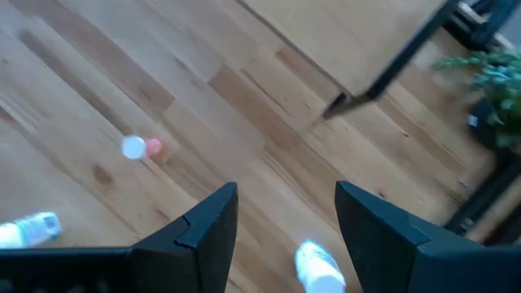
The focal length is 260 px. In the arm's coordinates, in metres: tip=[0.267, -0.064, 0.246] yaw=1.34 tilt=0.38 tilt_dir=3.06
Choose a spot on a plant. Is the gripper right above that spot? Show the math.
Plant: pixel (498, 78)
Spot straight below the gripper: (283, 163)
Gap right in the image ≈ 0.250 m
Gap up in the image ≈ 0.102 m
Image right, in the arm's axes = (cos(yaw), sin(yaw)) = (cos(1.34), sin(1.34)) = (0.229, 0.973)
Image up, in the arm's axes = (-sin(yaw), cos(yaw)) = (-0.973, 0.229)
Move = gap right * image right + gap up * image up = 0.250 * (0.229, 0.973) + 0.102 * (-0.973, 0.229) = (-0.042, 0.267) m
New position = tip + move = (0.267, -0.064) + (-0.042, 0.267) = (0.225, 0.203) m
Distance to move = sqrt((-0.042)^2 + 0.267^2) = 0.270 m
Lined up (within 0.02 m)? 0.270 >= 0.02, so no
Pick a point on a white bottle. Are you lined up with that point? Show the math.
White bottle: pixel (24, 233)
Spot straight below the gripper: (283, 163)
Gap right in the image ≈ -0.316 m
Gap up in the image ≈ -0.082 m
Image right, in the arm's axes = (cos(yaw), sin(yaw)) = (cos(1.34), sin(1.34)) = (0.229, 0.973)
Image up, in the arm's axes = (-sin(yaw), cos(yaw)) = (-0.973, 0.229)
Move = gap right * image right + gap up * image up = -0.316 * (0.229, 0.973) + (-0.082) * (-0.973, 0.229) = (0.007, -0.326) m
New position = tip + move = (0.267, -0.064) + (0.007, -0.326) = (0.274, -0.390) m
Distance to move = sqrt(0.007^2 + (-0.326)^2) = 0.326 m
Lined up (within 0.02 m)? 0.326 >= 0.02, so no
